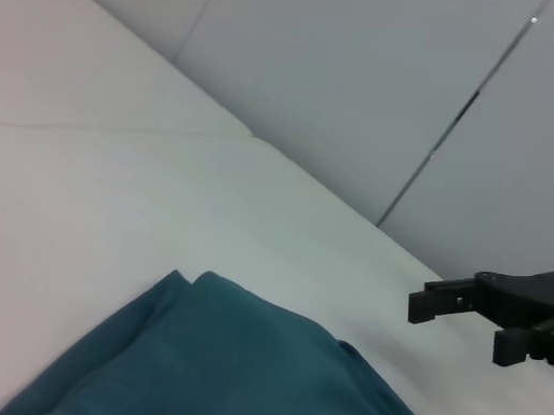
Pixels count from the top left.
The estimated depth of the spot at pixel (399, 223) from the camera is 33.8 inches.
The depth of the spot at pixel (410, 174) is 33.3 inches.
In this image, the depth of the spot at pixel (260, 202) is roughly 26.5 inches.
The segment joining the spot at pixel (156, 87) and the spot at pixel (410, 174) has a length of 13.3 inches.
